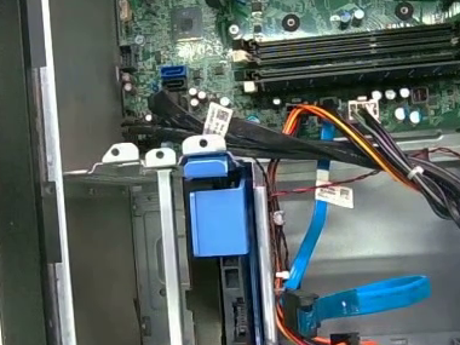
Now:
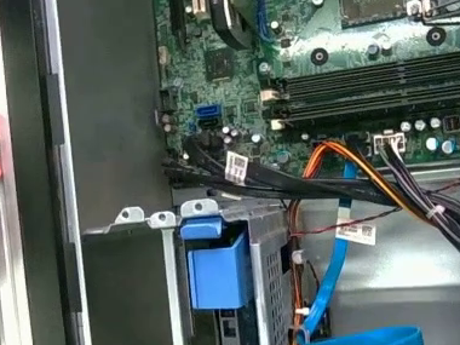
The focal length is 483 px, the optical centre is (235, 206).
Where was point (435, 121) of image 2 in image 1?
[404, 91]
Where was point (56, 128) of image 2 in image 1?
[36, 49]
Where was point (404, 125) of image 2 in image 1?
[375, 93]
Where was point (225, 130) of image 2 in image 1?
[192, 91]
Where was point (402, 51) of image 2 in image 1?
[372, 22]
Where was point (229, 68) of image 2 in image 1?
[196, 28]
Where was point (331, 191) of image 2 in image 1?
[313, 151]
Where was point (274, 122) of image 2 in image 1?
[247, 84]
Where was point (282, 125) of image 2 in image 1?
[255, 87]
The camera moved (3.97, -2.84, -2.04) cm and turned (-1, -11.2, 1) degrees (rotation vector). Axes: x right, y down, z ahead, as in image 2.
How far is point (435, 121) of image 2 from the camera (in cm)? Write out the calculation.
In image 1: (404, 91)
Lens distortion: small
With the camera's turn undone = (404, 91) rotated by (1, 11.2, -1) degrees = (518, 67)
Parallax in x = 518 - 435 = 83 px
Pixels from centre = 518 - 235 = 283 px
Depth = (focal length * move right - pixels from centre * move ahead) / parallax = (483 * 3.97 - 283 * (-2.04)) / 83 = (1917.51 - (-577.32)) / 83 = 2494.83 / 83 = 30.1 cm
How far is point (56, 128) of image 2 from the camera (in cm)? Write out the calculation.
In image 1: (36, 49)
Lens distortion: small
With the camera's turn undone = (36, 49) rotated by (1, 11.2, -1) degrees = (136, 52)
Parallax in x = 136 - 56 = 80 px
Pixels from centre = 136 - 235 = -99 px
Depth = (focal length * move right - pixels from centre * move ahead) / parallax = (483 * 3.97 - (-99) * (-2.04)) / 80 = (1917.51 - 201.96) / 80 = 1715.55 / 80 = 21.4 cm
